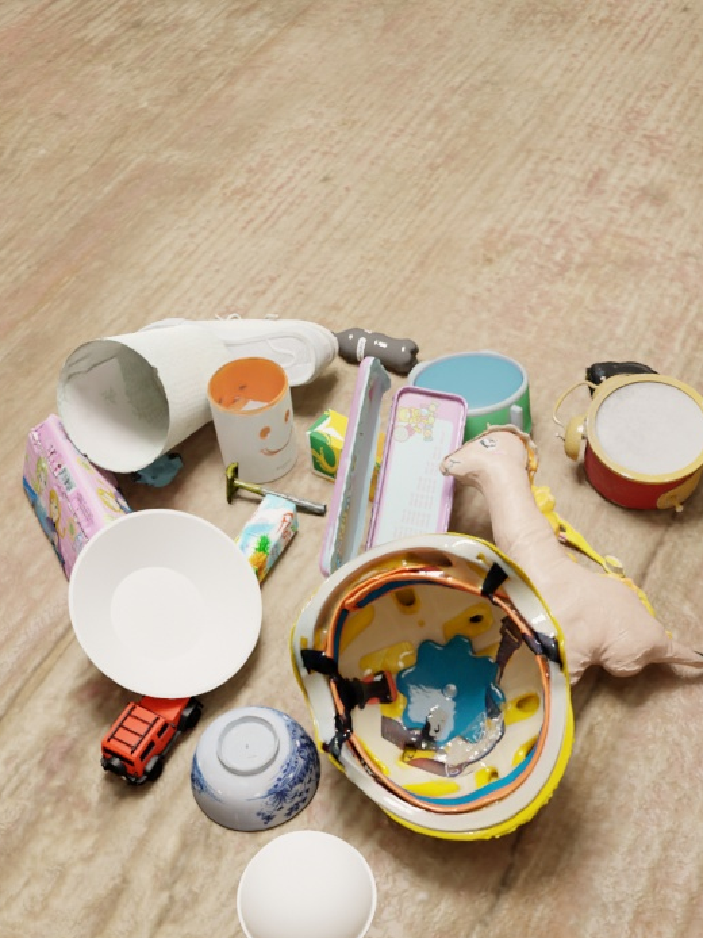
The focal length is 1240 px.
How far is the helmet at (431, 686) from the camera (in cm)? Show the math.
Edges: (435, 533), (435, 838)
Real size across the view ≈ 24.8 cm
Size in pixels = 838 − 533 = 305 px
Depth = focal length × real size / size in pixels = 1240 × 24.8 / 305 = 100.8 cm
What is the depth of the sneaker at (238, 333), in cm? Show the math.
Edges: (156, 321), (316, 378)
Real size across the view ≈ 18.7 cm
Size in pixels = √((316 − 156)² + (378 − 321)²) = 170 px
Depth = focal length × real size / size in pixels = 1240 × 18.7 / 170 = 136.4 cm
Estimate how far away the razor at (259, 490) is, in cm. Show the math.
Edges: (225, 469), (324, 515)
Real size across the view ≈ 11.0 cm
Size in pixels = √((324 − 225)² + (515 − 469)²) = 109 px
Depth = focal length × real size / size in pixels = 1240 × 11.0 / 109 = 125.1 cm
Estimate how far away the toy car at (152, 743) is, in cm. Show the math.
Edges: (193, 698), (130, 784)
Real size across the view ≈ 9.2 cm
Size in pixels = √((193 − 130)² + (784 − 698)²) = 107 px
Depth = focal length × real size / size in pixels = 1240 × 9.2 / 107 = 106.6 cm
